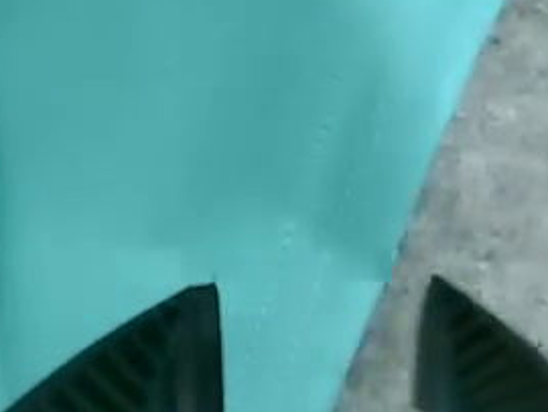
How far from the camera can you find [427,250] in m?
0.14

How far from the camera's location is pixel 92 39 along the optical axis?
0.13 meters

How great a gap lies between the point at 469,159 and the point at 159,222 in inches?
1.90

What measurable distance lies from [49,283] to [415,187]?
5.9 centimetres

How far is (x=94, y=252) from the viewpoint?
145 millimetres

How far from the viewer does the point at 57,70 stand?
13.1 centimetres

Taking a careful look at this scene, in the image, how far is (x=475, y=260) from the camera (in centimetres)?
14.3

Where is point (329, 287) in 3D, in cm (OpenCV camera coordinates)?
(0.9, 1.3, 14.5)

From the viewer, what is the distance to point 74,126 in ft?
0.45

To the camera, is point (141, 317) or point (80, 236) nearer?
point (141, 317)

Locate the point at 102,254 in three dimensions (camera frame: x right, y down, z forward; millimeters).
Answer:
(-27, 8, 145)

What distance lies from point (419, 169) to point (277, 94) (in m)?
0.02

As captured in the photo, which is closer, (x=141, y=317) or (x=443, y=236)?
(x=141, y=317)

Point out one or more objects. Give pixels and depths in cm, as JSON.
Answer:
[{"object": "teal shirt", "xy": [33, 70], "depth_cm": 12.8}]

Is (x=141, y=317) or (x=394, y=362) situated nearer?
(x=141, y=317)

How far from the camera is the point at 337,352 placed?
150 mm

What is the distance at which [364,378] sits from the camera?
151 mm
